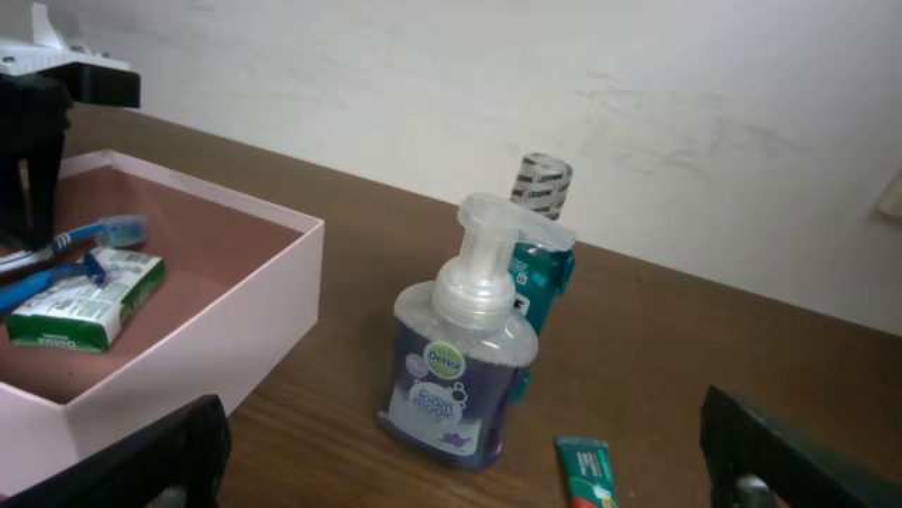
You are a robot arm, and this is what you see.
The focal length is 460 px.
[request] If I poke the toothpaste box at pixel (73, 318) on its left side, will it slide toward the centre of the photo?
[reply] yes
[request] Is the toothpaste box at pixel (73, 318) more or less of a hazard to an arm working on the right side of the view than to one on the left?
[reply] less
[request] Which is safer from a crop that removes the top part of the photo, the toothpaste tube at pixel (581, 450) or the white-topped bottle at pixel (465, 345)?
[reply] the toothpaste tube
[request] Rotate this image 180 degrees: would the toothpaste tube then appear higher than the white-topped bottle at pixel (465, 345)?
[reply] yes
